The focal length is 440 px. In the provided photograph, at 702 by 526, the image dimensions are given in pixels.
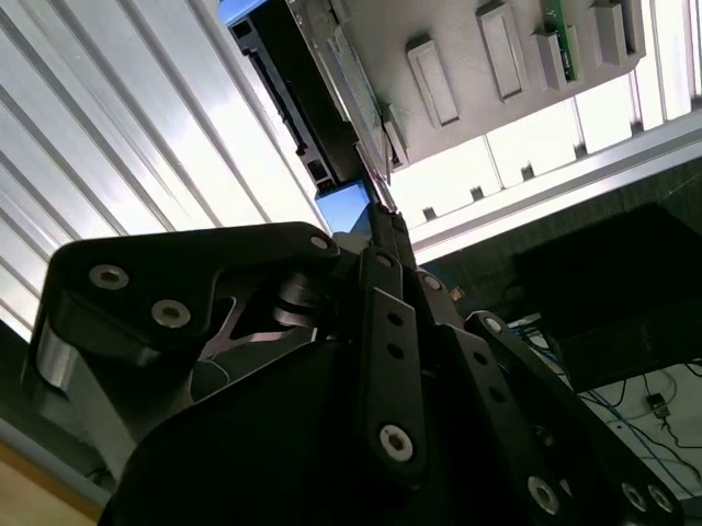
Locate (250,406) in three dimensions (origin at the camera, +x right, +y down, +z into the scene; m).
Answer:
(-0.016, 0.023, 0.069)

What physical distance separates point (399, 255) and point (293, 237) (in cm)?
3.9

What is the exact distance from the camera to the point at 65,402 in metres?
0.083

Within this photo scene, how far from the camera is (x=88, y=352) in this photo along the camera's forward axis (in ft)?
0.243

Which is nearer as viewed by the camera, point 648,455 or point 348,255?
point 348,255

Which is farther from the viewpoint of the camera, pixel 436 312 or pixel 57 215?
pixel 57 215

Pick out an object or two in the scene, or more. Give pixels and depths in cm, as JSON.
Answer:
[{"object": "holder", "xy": [494, 99], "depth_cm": 29.0}]

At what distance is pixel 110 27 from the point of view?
0.283 meters

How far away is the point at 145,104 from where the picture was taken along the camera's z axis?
12.15 inches

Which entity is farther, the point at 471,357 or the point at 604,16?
the point at 604,16

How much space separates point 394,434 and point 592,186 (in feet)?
1.084

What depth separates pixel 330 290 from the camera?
116mm

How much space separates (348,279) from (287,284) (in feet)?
0.051

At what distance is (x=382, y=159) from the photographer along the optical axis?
0.206 meters

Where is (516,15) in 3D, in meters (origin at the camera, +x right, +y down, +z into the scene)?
(0.102, -0.151, 0.264)

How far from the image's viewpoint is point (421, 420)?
7.2 cm

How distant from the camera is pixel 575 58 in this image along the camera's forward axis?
0.837 ft

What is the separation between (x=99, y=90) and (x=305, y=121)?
0.746ft
